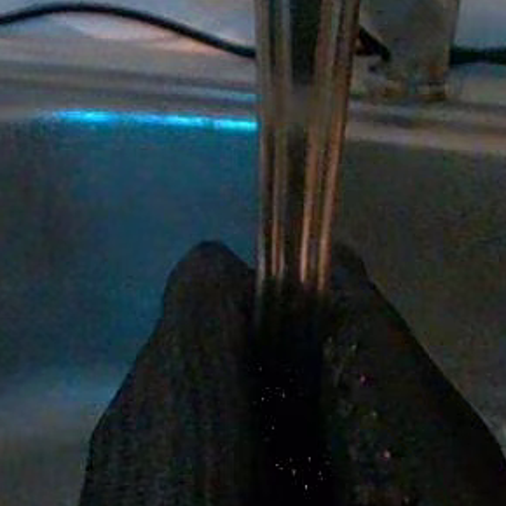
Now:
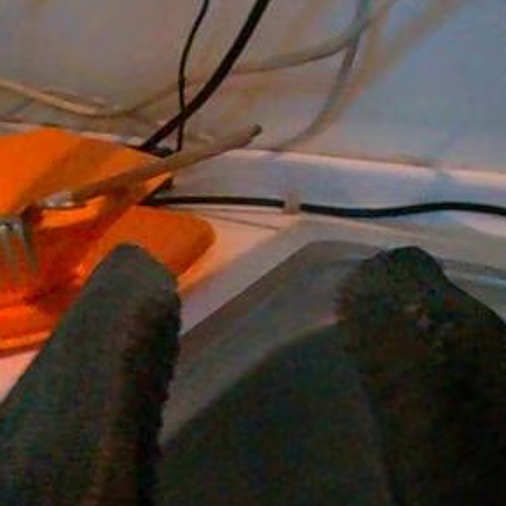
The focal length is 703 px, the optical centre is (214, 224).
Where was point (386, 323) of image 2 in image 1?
on the gripper
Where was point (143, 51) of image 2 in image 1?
out of view
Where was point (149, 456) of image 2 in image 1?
on the gripper
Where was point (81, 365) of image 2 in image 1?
on the gripper
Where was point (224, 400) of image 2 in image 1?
out of view
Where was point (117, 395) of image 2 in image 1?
on the gripper
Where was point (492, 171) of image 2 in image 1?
out of view
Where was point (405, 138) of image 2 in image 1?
out of view
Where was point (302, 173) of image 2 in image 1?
out of view
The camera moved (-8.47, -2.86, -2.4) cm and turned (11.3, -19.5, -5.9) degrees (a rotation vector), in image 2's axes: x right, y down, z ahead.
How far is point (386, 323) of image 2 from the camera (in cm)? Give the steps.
In image 1: it moves with the camera, so can't triangulate
Depth ≈ 8.8 cm
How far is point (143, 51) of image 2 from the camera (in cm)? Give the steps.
In image 1: out of view, so can't triangulate
Depth ≈ 50.0 cm
